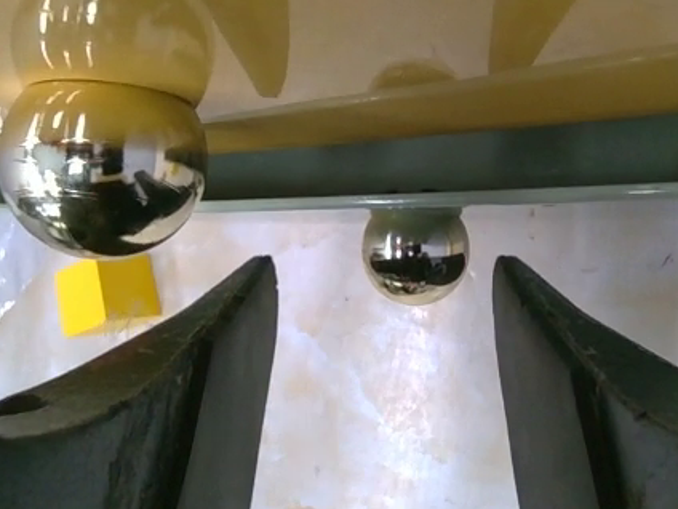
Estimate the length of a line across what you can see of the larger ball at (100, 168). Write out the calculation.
Real span ≈ 2.0 cm
Endpoints: (100, 84), (100, 256)
Span in pixels = 256 − 84 = 172 px
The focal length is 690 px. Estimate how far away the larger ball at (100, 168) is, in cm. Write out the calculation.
Depth = focal length × real span / span in pixels = 690 × 2.0 / 172 = 8.0 cm
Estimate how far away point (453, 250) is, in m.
0.144
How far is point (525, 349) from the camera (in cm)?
11.3
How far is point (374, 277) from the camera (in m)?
0.146
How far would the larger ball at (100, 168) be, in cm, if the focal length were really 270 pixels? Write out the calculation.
Depth = focal length × real span / span in pixels = 270 × 2.0 / 172 = 3.1 cm
